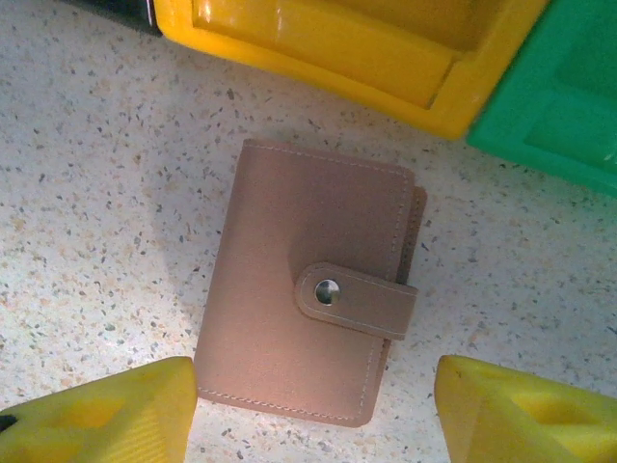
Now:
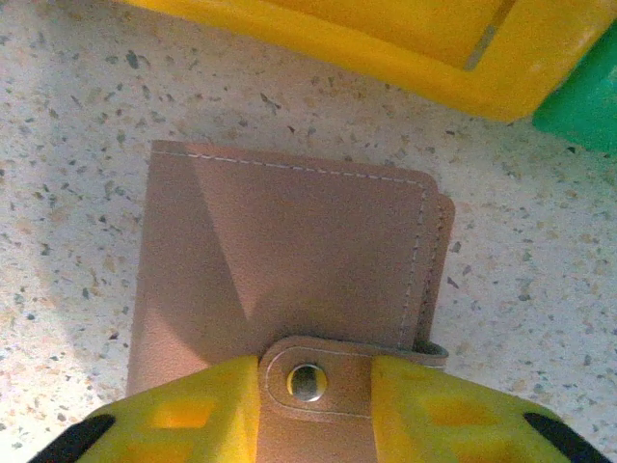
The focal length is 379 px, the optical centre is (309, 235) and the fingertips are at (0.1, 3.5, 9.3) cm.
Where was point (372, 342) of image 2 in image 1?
[370, 273]
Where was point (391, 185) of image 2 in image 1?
[386, 174]
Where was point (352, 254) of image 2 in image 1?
[361, 214]
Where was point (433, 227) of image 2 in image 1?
[412, 204]
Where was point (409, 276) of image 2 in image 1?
[394, 231]
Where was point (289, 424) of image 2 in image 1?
[313, 320]
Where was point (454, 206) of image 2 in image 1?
[426, 196]
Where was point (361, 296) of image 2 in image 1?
[364, 241]
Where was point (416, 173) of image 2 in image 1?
[402, 168]
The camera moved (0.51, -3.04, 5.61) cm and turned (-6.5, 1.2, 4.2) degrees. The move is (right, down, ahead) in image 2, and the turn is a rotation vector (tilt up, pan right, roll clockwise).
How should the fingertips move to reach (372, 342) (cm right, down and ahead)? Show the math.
In image 1: (370, 273)
Lens distortion: small
Corrected for the turn = (370, 273) rotated by (6.5, -1.2, -4.2) degrees = (363, 226)
Parallax in y = 226 - 342 = -116 px
Pixels from centre = 226 - 235 = -9 px
Depth = (focal length * move down - pixels from centre * move ahead) / parallax = (379 * (-3.04) - (-9) * 5.61) / (-116) = (-1152.16 - (-50.49)) / (-116) = -1101.67 / (-116) = 9.5 cm
Right of the camera = (x - centre x) * depth / focal length = (372 - 309) * 9.5 / 379 = 1.6 cm
Down from the camera = (y - centre y) * depth / focal length = (342 - 235) * 9.5 / 379 = 2.7 cm
Offset = (right, down, depth) - fingertips = (1.6, 2.7, 9.5) - (0.1, 3.5, 9.3) = (1.5, -0.8, 0.2) cm
Between the fingers? maybe
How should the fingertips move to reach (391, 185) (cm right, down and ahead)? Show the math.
In image 1: (386, 174)
Lens distortion: small
Corrected for the turn = (386, 174) rotated by (6.5, -1.2, -4.2) degrees = (373, 124)
Parallax in y = 124 - 185 = -61 px
Pixels from centre = 124 - 235 = -111 px
Depth = (focal length * move down - pixels from centre * move ahead) / parallax = (379 * (-3.04) - (-111) * 5.61) / (-61) = (-1152.16 - (-622.71)) / (-61) = -529.45 / (-61) = 8.7 cm
Right of the camera = (x - centre x) * depth / focal length = (391 - 309) * 8.7 / 379 = 1.9 cm
Down from the camera = (y - centre y) * depth / focal length = (185 - 235) * 8.7 / 379 = -1.1 cm
Offset = (right, down, depth) - fingertips = (1.9, -1.1, 8.7) - (0.1, 3.5, 9.3) = (1.8, -4.6, -0.6) cm
Between the fingers? no
